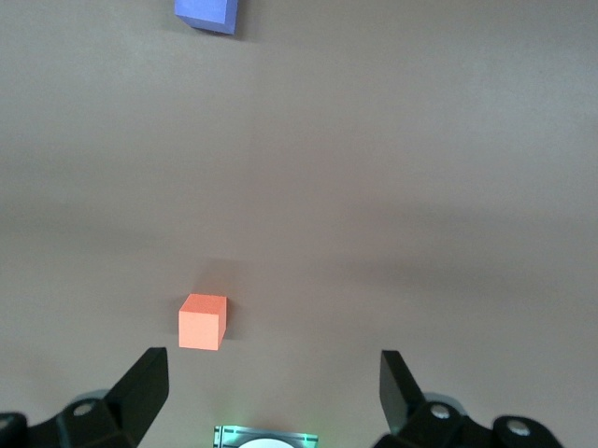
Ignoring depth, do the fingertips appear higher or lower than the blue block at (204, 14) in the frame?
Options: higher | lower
lower
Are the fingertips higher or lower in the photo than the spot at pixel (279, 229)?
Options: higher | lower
lower
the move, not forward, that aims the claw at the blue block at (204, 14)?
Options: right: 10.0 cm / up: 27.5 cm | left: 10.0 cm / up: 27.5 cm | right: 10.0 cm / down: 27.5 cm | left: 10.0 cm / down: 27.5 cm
left: 10.0 cm / up: 27.5 cm
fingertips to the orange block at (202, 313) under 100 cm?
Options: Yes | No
Yes
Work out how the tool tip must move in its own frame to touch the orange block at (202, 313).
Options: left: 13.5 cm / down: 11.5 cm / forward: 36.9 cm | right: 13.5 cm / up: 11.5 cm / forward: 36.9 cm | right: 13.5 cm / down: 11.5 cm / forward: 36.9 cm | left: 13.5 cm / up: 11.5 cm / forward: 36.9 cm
left: 13.5 cm / down: 11.5 cm / forward: 36.9 cm
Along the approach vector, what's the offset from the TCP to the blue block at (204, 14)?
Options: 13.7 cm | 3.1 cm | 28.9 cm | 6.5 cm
28.9 cm
